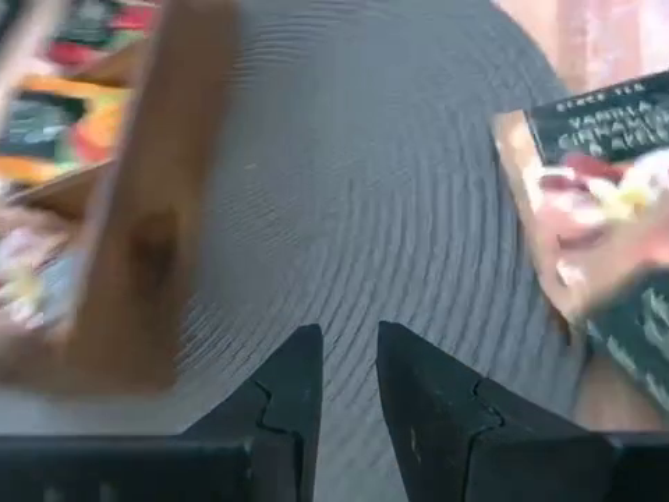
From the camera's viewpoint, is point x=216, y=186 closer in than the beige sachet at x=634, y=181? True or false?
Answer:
false
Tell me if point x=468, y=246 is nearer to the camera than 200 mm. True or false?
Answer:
true
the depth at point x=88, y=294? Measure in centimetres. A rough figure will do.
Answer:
15 cm
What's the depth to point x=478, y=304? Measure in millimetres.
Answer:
136 mm
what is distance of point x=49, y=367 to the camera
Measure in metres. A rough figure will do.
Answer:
0.16 m
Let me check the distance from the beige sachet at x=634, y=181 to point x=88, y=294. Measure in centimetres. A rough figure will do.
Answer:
17 cm
